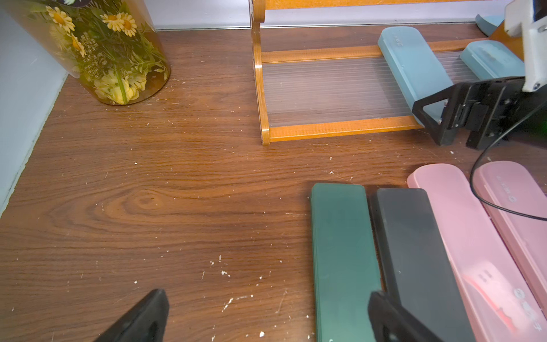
The teal case seen at 346,270 is located 0.149 meters from the end effector's fingertips.
